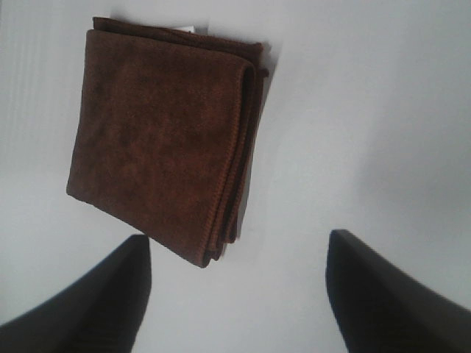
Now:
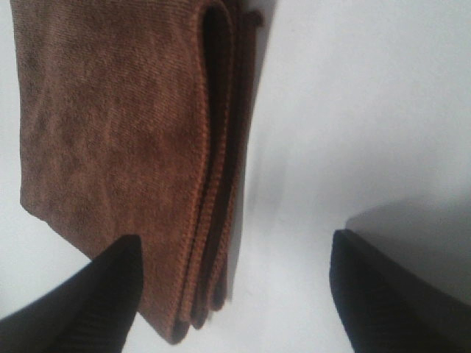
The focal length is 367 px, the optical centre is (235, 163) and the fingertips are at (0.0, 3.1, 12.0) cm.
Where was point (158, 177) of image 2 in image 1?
[198, 159]
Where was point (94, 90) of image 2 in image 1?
[154, 108]
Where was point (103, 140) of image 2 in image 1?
[157, 139]
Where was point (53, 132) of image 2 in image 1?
[111, 136]
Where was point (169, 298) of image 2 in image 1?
[202, 234]
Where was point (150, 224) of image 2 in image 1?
[189, 190]
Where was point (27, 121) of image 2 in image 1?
[87, 130]
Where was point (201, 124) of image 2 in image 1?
[233, 125]
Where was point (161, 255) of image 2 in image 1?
[196, 208]
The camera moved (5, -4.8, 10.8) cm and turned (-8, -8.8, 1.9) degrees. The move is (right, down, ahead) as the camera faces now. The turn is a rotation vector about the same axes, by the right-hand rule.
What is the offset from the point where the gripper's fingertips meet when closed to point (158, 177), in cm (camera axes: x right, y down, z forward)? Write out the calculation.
Same point in image 1: (198, 159)
Lens distortion: small
Corrected for the turn = (198, 159) rotated by (8, 8.8, -1.9) degrees = (254, 108)
Disparity in x = 254 − 158 = 96 px
Pixels from centre = 254 − 235 = 19 px
Depth = (focal length × move right − pixels from centre × move ahead) ÷ disparity = (367 × 5 − 19 × 10.8) ÷ 96 = (1835 − 205.2) ÷ 96 = 1629.8 ÷ 96 = 17.0 cm
Right of the camera = (x − centre x) × depth ÷ focal length = (158 − 235) × 17.0 ÷ 367 = -3.6 cm
Down from the camera = (y − centre y) × depth ÷ focal length = (177 − 163) × 17.0 ÷ 367 = 0.6 cm
From the fingertips = (right, down, depth) − fingertips = (-3.6, 0.6, 17.0) − (0.0, 3.1, 12.0) = (-3.6, -2.5, 5.0) cm
If I closed now, would that point be between the fingertips? no
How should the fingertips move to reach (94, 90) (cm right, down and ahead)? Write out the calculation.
Same point in image 1: (154, 108)
Lens distortion: small
Corrected for the turn = (154, 108) rotated by (8, 8.8, -1.9) degrees = (207, 58)
Disparity in x = 207 − 94 = 113 px
Pixels from centre = 207 − 235 = -28 px
Depth = (focal length × move right − pixels from centre × move ahead) ÷ disparity = (367 × 5 − (-28) × 10.8) ÷ 113 = (1835 − (-302.4)) ÷ 113 = 2137.4 ÷ 113 = 18.9 cm
Right of the camera = (x − centre x) × depth ÷ focal length = (94 − 235) × 18.9 ÷ 367 = -7.3 cm
Down from the camera = (y − centre y) × depth ÷ focal length = (90 − 163) × 18.9 ÷ 367 = -3.8 cm
From the fingertips = (right, down, depth) − fingertips = (-7.3, -3.8, 18.9) − (0.0, 3.1, 12.0) = (-7.3, -6.9, 6.9) cm
If I closed now, would that point be between the fingertips? no
